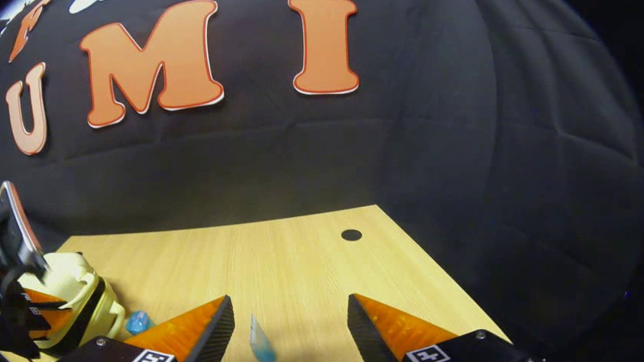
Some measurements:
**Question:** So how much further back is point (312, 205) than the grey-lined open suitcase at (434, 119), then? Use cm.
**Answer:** No grey-lined open suitcase visible

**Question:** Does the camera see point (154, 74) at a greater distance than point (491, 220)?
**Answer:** No

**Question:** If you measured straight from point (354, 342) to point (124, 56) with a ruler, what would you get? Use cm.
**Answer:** 76.9

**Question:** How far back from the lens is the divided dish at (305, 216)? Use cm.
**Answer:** Not found

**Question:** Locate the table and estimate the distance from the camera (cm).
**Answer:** (290, 253), 52.5 cm

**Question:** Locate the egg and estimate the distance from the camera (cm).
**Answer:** Egg not visible

